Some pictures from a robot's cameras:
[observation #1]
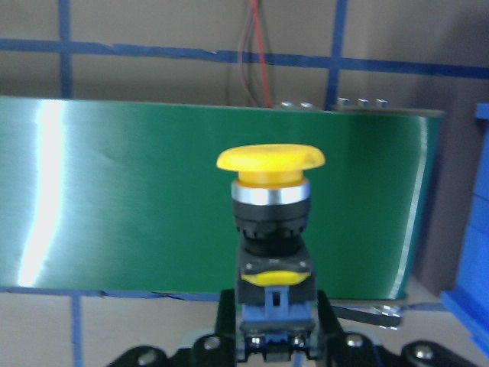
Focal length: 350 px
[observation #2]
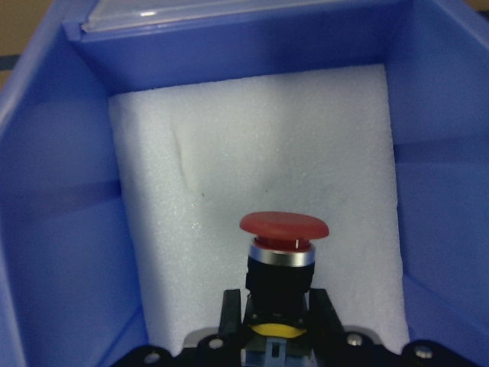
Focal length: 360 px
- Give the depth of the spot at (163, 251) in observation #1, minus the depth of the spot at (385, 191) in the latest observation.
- 45 mm
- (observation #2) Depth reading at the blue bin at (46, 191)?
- 154 mm
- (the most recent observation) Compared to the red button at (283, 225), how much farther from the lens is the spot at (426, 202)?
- 56 mm
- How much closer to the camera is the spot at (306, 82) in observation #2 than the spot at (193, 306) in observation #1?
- 151 mm
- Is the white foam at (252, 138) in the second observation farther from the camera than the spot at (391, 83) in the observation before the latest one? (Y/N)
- N
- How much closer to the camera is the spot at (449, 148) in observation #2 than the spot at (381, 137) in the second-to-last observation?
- 85 mm
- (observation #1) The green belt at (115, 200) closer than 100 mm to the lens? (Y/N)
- N
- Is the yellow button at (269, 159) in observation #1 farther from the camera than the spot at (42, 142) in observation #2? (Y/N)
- N
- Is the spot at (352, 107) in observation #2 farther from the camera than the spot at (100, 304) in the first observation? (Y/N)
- N
